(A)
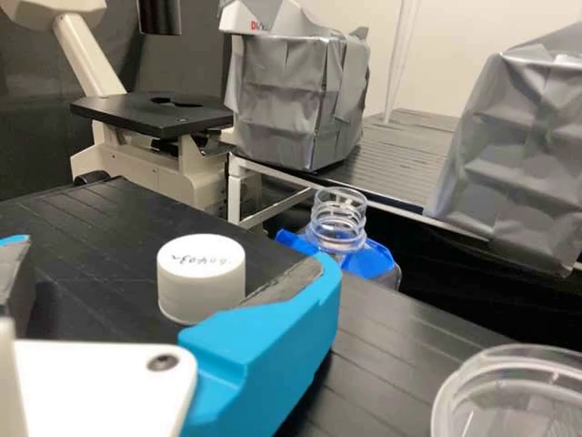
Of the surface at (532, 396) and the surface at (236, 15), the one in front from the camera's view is the surface at (532, 396).
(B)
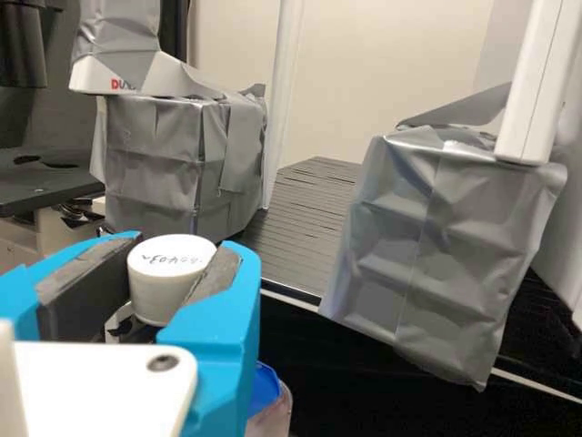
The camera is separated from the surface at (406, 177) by 192 millimetres.
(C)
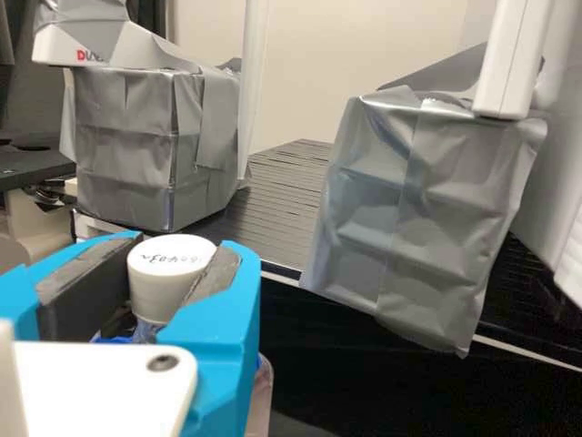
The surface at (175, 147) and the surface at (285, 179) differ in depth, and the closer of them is the surface at (175, 147).
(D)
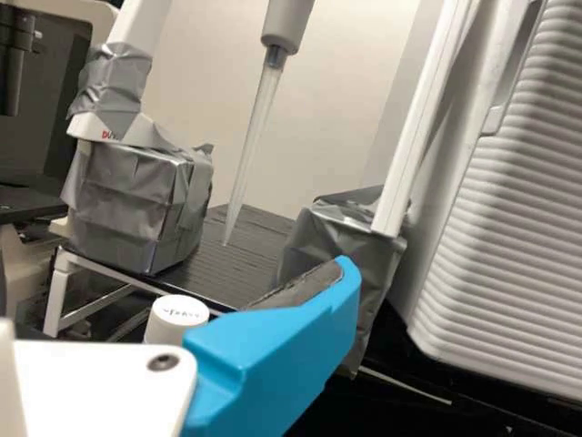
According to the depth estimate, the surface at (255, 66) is 1069 millimetres from the camera.
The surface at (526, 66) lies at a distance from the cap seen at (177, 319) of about 288 millimetres.
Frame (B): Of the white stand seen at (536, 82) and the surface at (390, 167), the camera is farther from the surface at (390, 167).
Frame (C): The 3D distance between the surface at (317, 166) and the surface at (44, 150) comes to 335 millimetres.
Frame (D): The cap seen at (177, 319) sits 284 millimetres from the camera.
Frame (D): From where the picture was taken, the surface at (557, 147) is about 254 millimetres away.
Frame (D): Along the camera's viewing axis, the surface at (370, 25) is 982 millimetres out.
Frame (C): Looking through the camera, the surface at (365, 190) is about 197 millimetres away.
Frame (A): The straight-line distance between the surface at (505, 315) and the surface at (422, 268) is 103 millimetres.
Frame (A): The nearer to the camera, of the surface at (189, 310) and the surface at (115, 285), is the surface at (189, 310).
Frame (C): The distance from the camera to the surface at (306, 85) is 979 millimetres.
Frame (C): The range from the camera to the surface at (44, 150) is 411 millimetres.
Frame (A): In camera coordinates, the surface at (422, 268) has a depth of 508 millimetres.
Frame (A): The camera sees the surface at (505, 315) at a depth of 462 millimetres.
